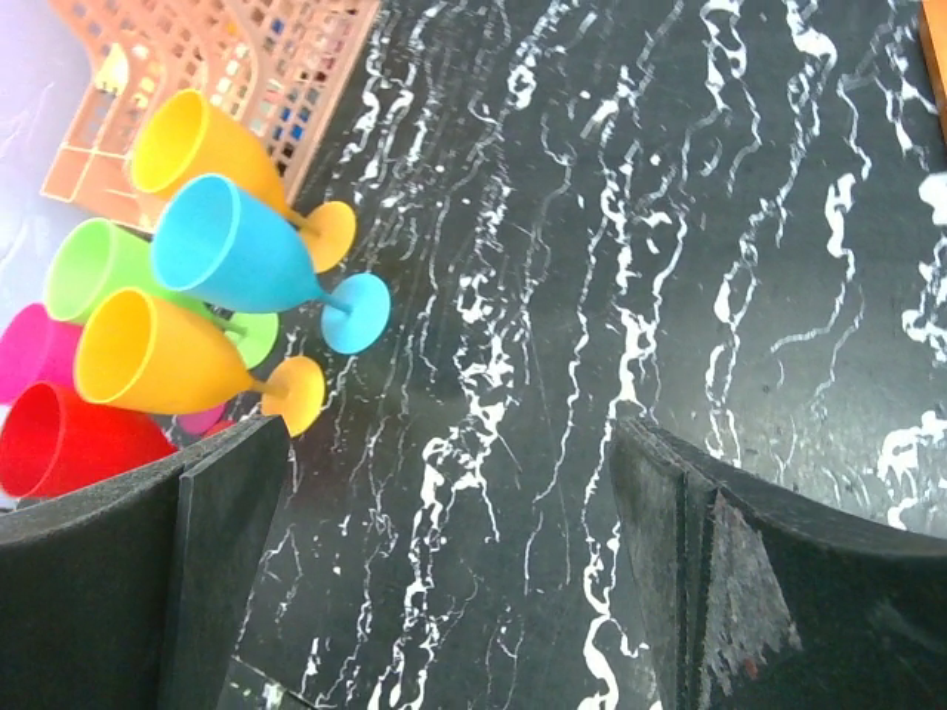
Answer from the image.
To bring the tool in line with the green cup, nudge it left.
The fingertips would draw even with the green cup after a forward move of 273 millimeters.
